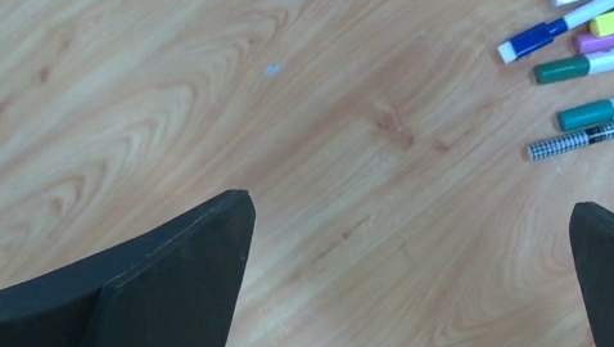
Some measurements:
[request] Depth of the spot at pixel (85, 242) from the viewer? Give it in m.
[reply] Close to 0.354m.
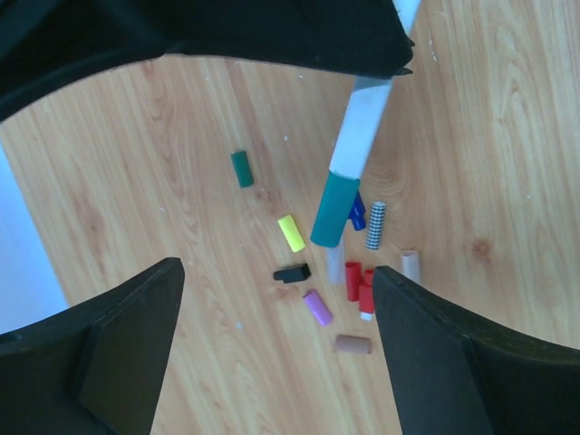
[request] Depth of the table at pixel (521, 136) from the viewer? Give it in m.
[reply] Close to 0.231m.
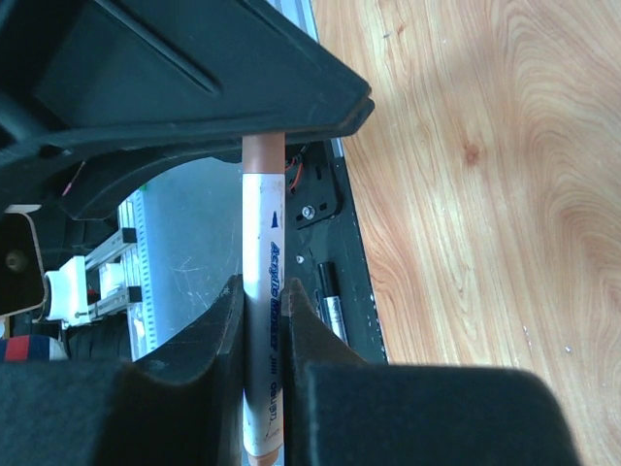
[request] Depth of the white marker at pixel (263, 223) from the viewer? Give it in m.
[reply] Close to 0.122m.
